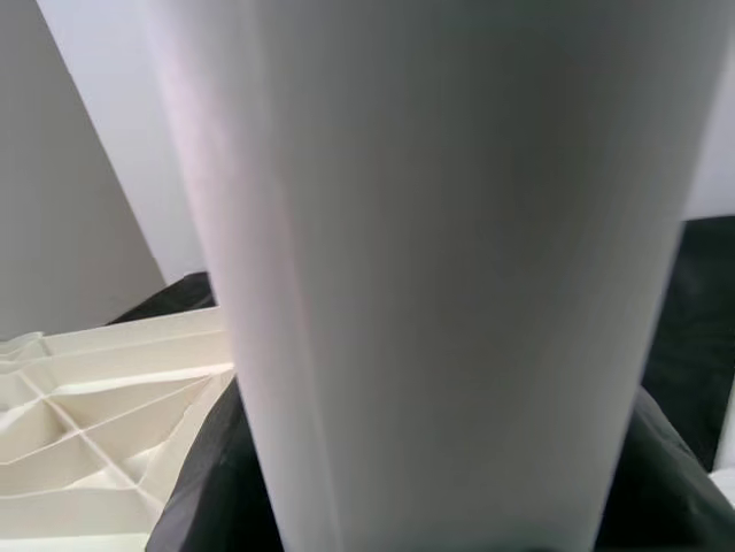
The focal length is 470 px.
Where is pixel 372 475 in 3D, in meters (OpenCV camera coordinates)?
(0.001, 0.025, 0.055)

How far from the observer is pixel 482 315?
4.6 cm

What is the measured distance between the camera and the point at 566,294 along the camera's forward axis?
4.7 cm

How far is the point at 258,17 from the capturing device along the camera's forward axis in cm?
3.7

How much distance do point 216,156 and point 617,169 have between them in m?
0.037

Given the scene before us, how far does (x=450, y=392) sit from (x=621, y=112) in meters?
0.032

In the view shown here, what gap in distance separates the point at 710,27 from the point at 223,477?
70mm

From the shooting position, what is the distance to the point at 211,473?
59 mm

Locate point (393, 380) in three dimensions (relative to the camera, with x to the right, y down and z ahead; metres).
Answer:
(0.003, 0.012, 0.049)

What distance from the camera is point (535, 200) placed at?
0.042m

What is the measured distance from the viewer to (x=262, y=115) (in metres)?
0.040

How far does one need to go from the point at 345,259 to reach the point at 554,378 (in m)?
0.028

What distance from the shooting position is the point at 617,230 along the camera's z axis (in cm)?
4.5

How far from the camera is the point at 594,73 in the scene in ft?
0.125

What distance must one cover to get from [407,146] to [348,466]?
38 millimetres

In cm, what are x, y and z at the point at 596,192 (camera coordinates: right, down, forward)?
(2.1, -0.7, 4.3)

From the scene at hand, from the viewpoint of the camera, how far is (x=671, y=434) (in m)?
0.064
